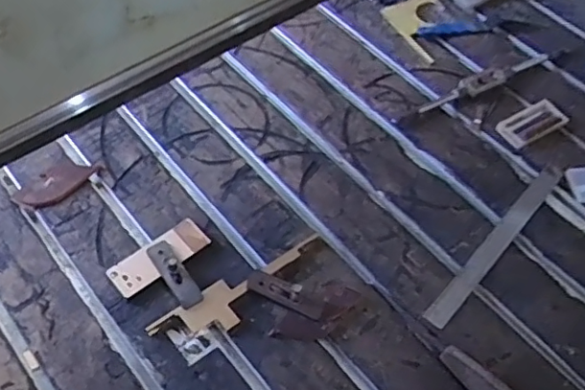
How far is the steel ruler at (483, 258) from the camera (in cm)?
77.5
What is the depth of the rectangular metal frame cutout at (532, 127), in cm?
86.9
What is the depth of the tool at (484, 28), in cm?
97.2
